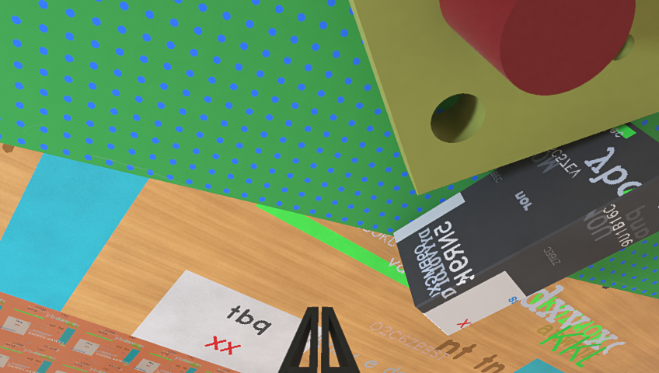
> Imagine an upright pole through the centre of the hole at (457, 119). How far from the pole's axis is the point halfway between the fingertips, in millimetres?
Approx. 67 mm
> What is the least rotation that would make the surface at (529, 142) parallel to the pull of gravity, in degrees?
Approx. 90°
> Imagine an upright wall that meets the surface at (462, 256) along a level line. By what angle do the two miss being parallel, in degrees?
Approx. 0°
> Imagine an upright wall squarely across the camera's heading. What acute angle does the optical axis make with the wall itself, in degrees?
Approx. 36°
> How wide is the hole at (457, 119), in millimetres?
Approx. 21 mm
